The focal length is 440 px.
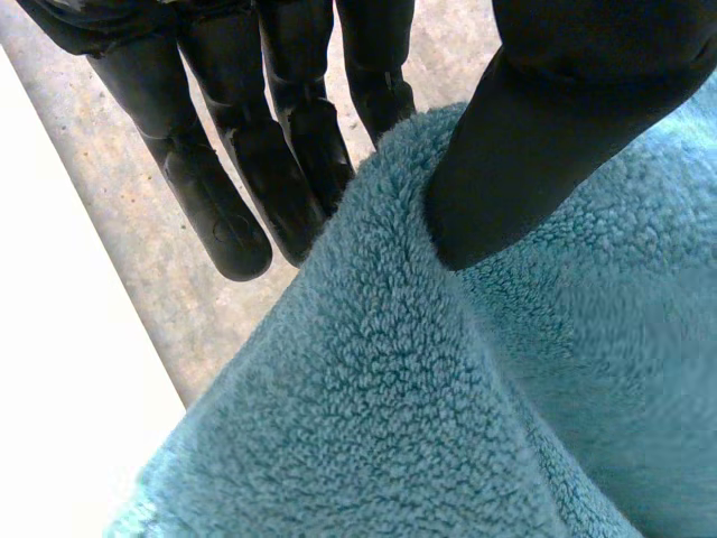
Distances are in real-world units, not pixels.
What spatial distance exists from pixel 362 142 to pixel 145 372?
0.472m

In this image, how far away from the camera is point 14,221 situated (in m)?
0.572

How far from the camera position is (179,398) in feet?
2.214

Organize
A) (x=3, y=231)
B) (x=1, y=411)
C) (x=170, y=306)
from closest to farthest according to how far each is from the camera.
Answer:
(x=1, y=411) < (x=3, y=231) < (x=170, y=306)

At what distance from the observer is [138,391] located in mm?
591

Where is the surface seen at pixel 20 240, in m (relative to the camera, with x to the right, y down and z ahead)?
(-0.442, -0.042, 0.568)

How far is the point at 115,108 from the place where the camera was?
0.689 meters

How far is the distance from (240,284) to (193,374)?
159 mm

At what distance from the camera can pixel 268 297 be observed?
68.7cm

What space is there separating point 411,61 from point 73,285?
1.982 ft

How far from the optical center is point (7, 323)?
50.4 centimetres

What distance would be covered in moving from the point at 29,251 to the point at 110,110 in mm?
260

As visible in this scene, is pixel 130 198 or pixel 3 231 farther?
pixel 130 198

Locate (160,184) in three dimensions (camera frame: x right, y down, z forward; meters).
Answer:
(-0.312, -0.139, 0.687)

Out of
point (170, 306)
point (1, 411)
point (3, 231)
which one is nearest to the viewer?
point (1, 411)

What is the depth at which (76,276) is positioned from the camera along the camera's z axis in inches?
24.09

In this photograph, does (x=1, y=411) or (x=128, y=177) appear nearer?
(x=1, y=411)

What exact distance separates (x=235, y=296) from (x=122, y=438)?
9.62 inches

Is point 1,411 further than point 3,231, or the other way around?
point 3,231

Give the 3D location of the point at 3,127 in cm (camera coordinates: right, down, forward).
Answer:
(-50.8, -20.8, 62.3)

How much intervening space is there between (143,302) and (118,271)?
6.1cm

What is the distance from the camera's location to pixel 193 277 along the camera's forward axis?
684mm

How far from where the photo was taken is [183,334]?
2.238 feet
